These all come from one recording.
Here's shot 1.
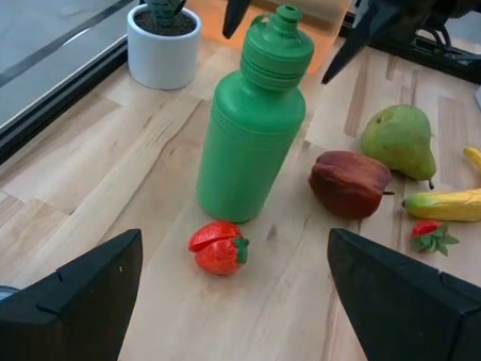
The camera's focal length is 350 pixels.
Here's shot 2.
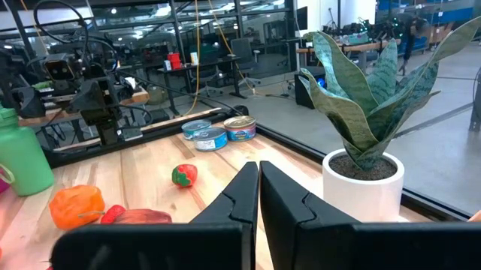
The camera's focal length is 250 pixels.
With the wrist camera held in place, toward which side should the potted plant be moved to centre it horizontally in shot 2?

Left

